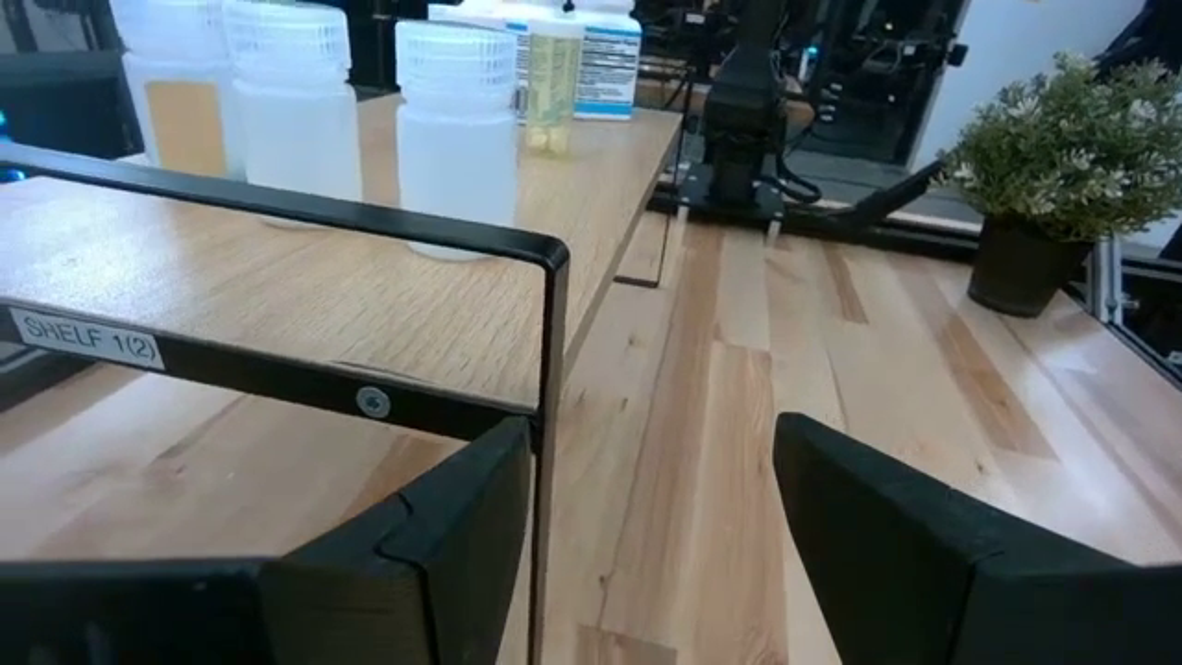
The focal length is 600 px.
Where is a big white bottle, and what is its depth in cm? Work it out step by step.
Pixel: (457, 58)
Edge pixels: (398, 123), (516, 123)
Size in pixels = 516 − 398 = 118 px
Actual size ≈ 3.2 cm
Distance from the camera = focal length × actual size ÷ size in pixels = 600 × 3.2 ÷ 118 = 16.3 cm
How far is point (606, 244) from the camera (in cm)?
19.9
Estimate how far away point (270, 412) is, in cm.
33.3
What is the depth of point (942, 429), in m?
0.386
